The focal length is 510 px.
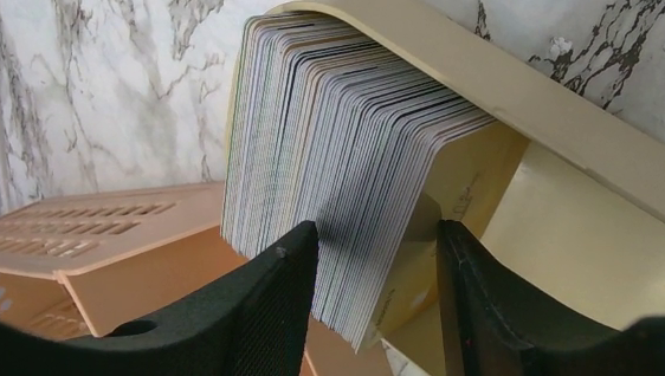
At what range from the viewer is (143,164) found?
327mm

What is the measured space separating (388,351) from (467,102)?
163mm

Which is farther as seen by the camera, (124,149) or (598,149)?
(124,149)

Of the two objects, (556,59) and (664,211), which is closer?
(664,211)

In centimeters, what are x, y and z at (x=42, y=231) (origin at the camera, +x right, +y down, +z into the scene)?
(-16.7, 2.5, 32.3)

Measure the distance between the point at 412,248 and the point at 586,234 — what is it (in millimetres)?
63

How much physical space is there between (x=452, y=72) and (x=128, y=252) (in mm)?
147

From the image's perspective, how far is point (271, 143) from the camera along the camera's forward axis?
0.150 meters

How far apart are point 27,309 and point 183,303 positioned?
0.417 m

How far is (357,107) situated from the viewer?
122mm

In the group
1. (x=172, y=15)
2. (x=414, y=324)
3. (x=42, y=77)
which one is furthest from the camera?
(x=42, y=77)

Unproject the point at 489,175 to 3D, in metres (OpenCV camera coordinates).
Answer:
(0.047, -0.004, 0.148)

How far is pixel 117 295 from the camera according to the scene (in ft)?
0.738

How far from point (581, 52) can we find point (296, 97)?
83 mm

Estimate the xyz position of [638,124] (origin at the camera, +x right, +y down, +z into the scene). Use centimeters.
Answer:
(8.9, -1.8, 13.8)

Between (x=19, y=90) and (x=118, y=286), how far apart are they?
24.4cm

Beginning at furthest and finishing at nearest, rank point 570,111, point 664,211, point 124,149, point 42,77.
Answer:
point 42,77 > point 124,149 > point 570,111 > point 664,211

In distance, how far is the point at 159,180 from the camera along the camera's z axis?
12.75 inches

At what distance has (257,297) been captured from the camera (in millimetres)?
91

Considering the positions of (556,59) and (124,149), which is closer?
(556,59)

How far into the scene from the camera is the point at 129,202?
0.320 metres

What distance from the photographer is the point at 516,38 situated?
0.151 metres

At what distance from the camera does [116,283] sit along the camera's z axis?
224mm
